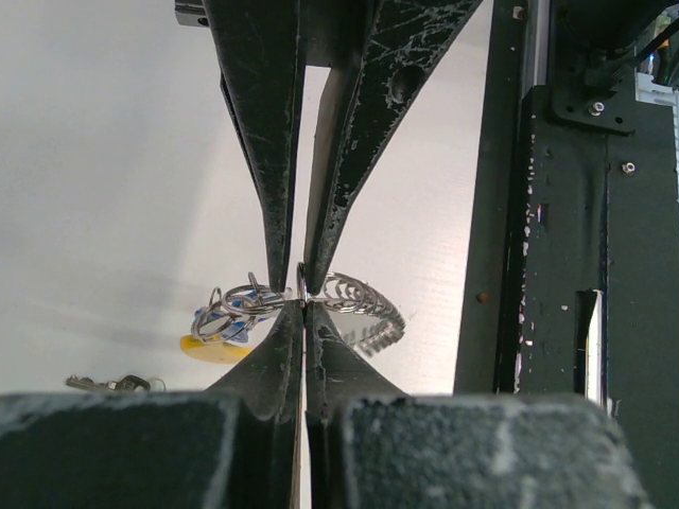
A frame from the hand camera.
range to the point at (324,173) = 126 mm.
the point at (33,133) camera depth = 323 mm.
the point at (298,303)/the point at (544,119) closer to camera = The point at (298,303).
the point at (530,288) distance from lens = 332 mm.
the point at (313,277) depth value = 149 mm.
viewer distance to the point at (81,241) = 304 mm.
